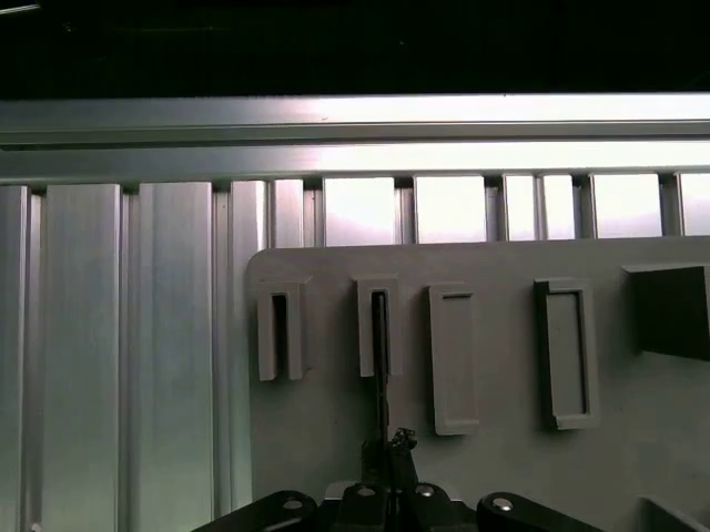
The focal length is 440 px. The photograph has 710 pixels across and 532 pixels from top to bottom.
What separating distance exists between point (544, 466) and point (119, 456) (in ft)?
0.577

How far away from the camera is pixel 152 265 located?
0.185 meters

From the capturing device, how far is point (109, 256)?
0.184m

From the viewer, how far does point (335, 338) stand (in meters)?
0.181

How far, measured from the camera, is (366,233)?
0.189 metres

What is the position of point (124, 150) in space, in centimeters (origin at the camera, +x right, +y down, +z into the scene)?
(-9.8, -5.2, 18.7)

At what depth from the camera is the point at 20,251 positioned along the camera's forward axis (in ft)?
0.602

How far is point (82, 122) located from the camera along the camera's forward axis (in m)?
0.185

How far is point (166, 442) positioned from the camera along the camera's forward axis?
7.14 inches

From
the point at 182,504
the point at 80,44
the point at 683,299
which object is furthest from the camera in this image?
the point at 80,44

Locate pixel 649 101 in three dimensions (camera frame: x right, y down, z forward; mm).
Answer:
(133, -77, 196)

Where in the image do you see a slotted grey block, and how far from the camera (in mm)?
(365, 333), 166 mm

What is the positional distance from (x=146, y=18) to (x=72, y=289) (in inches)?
26.10

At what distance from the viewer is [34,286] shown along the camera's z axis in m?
0.183

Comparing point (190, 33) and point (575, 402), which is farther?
point (190, 33)

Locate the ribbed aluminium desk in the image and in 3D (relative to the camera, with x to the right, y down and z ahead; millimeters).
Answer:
(133, 367), at (-92, 40, 182)

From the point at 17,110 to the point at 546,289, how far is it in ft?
0.765

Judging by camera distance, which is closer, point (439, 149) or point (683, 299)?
point (683, 299)

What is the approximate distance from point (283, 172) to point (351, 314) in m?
0.067
